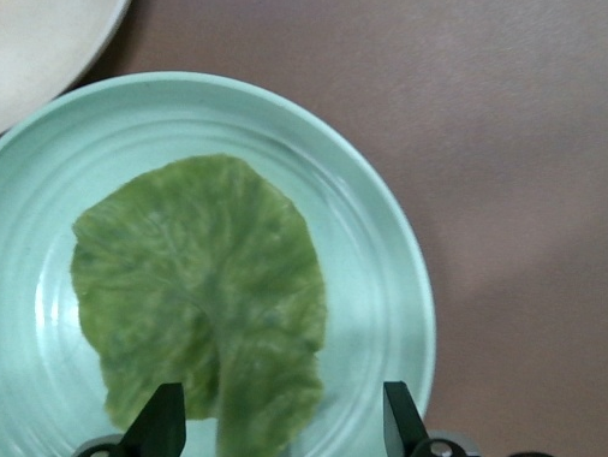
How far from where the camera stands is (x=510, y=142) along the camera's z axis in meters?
0.19

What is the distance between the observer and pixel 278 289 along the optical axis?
6.83 inches

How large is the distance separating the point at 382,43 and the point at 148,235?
12.2 centimetres

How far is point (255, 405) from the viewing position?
172 mm

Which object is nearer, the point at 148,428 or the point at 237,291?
the point at 148,428

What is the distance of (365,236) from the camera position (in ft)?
0.61

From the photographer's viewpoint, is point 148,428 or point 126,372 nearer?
point 148,428

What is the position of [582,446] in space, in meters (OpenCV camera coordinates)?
(0.118, 0.093, 0.193)

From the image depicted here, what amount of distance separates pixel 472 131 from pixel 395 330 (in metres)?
0.09

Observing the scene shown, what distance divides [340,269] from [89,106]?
11.4 cm

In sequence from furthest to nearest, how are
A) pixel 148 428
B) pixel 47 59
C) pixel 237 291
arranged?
pixel 47 59, pixel 237 291, pixel 148 428

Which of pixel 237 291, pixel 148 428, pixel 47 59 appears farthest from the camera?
pixel 47 59

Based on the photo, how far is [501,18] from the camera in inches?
7.41

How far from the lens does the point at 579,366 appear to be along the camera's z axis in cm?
19.2

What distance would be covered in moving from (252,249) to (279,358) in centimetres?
4.1

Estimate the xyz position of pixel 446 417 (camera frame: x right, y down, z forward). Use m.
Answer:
(0.061, 0.081, 0.197)

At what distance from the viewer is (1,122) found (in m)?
0.18

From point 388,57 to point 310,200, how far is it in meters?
0.07

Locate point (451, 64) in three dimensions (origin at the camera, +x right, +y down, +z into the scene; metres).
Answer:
(0.061, -0.068, 0.190)

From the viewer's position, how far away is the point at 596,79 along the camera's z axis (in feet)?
0.61

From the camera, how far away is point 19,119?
172 mm

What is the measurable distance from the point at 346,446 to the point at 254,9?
184 millimetres
